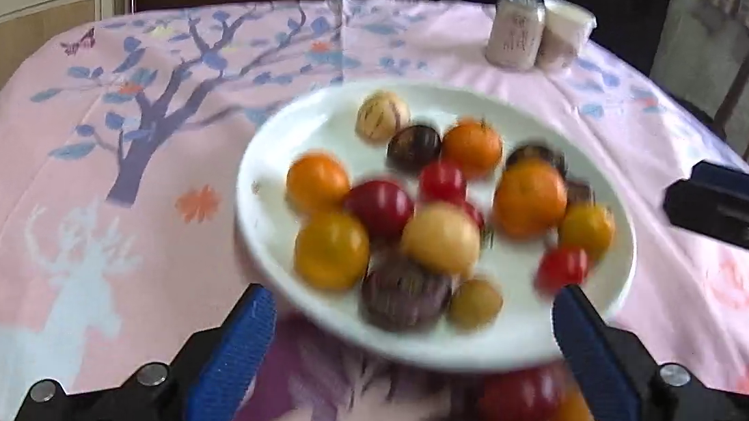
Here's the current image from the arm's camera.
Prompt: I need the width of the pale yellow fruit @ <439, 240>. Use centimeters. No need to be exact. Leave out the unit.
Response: 4

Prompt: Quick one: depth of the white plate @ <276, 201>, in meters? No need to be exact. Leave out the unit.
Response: 0.25

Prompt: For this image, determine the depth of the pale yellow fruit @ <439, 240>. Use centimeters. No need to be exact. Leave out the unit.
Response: 21

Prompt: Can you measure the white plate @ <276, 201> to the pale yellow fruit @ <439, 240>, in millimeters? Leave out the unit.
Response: 104

